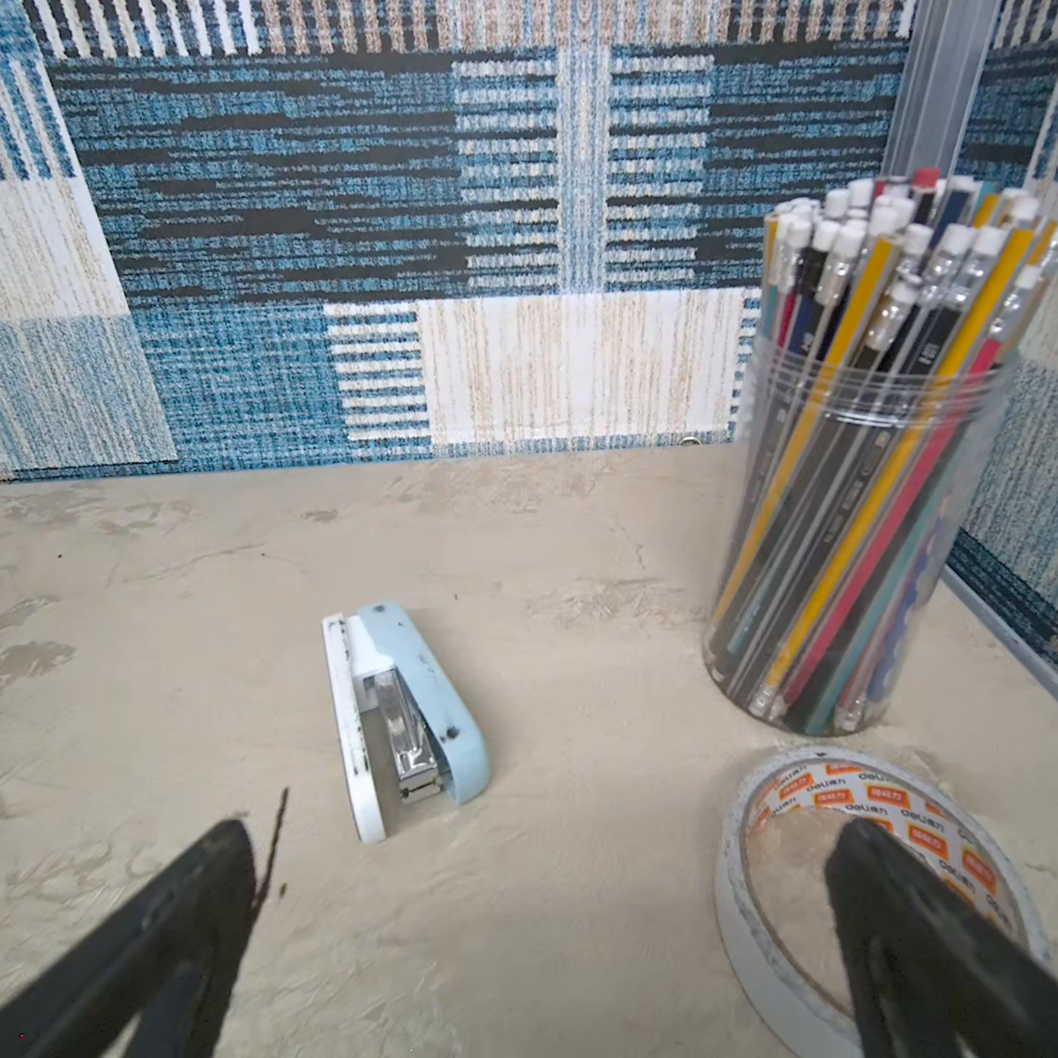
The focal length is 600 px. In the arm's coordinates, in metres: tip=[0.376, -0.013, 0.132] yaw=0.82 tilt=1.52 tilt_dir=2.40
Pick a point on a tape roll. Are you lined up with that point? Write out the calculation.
Tape roll: at (734, 906)
Where the gripper would land if it went straight down: below the picture
Error right in the picture ~ 0.053 m
Error up in the picture ~ 0.047 m
Picture right, in the arm's axes = (cos(yaw), sin(yaw)) = (cos(0.82), sin(0.82)) = (0.682, 0.731)
Picture up, in the arm's axes = (-sin(yaw), cos(yaw)) = (-0.731, 0.682)
Move = error right * picture right + error up * picture up = 0.053 * (0.682, 0.731) + 0.047 * (-0.731, 0.682) = (0.002, 0.071) m
New position = tip + move = (0.376, -0.013) + (0.002, 0.071) = (0.378, 0.058) m
Distance to move = sqrt(0.002**2 + 0.071**2) = 0.071 m
Lined up (within 0.02 m)? 0.071 >= 0.02, so no
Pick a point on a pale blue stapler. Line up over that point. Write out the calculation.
Pale blue stapler: at (406, 716)
Where the gripper would land if it went straight down: below the picture
Error right in the picture ~ -0.061 m
Error up in the picture ~ 0.114 m
Picture right, in the arm's axes = (cos(yaw), sin(yaw)) = (cos(0.82), sin(0.82)) = (0.682, 0.731)
Picture up, in the arm's axes = (-sin(yaw), cos(yaw)) = (-0.731, 0.682)
Move = error right * picture right + error up * picture up = -0.061 * (0.682, 0.731) + 0.114 * (-0.731, 0.682) = (-0.125, 0.033) m
New position = tip + move = (0.376, -0.013) + (-0.125, 0.033) = (0.251, 0.020) m
Distance to move = sqrt((-0.125)**2 + 0.033**2) = 0.129 m
Lined up before the move (within 0.02 m)? 0.129 >= 0.02, so no
